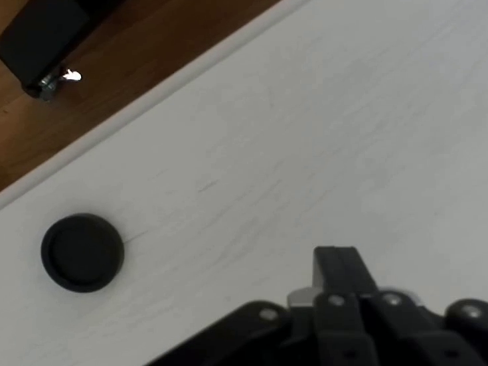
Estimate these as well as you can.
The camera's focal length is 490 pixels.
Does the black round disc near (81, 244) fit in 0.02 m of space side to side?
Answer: No.
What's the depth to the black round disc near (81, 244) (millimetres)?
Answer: It's about 190 mm away.
